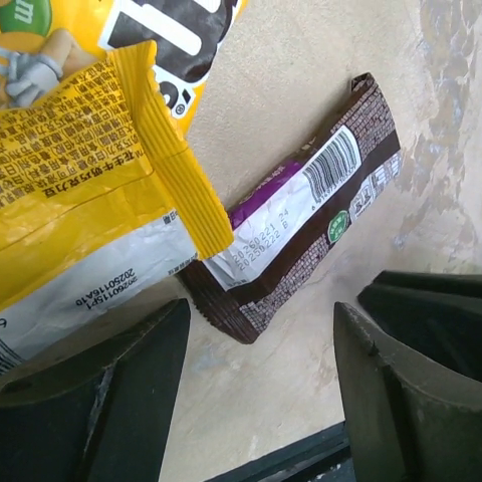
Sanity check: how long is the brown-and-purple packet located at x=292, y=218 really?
Around 12.5 cm
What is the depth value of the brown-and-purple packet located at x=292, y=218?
Around 16.0 cm
